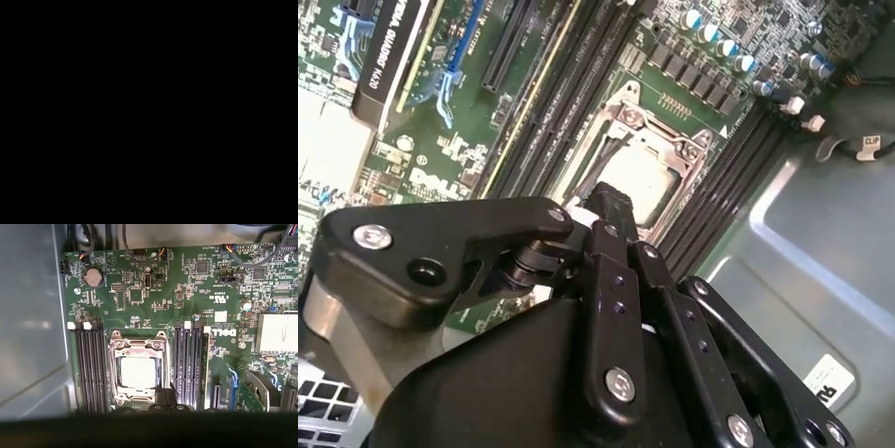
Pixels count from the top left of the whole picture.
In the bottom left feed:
What's the z-distance of the surface at (150, 346) from the camera? Tell me briefly. -> 0.220 metres from the camera.
How far is the surface at (109, 330) located from the cpu cover at (138, 346)? Tell me briefly. -> About 0.042 metres.
i need the depth for the cpu cover at (138, 346)
Answer in a sentence. -> That's 0.220 metres.
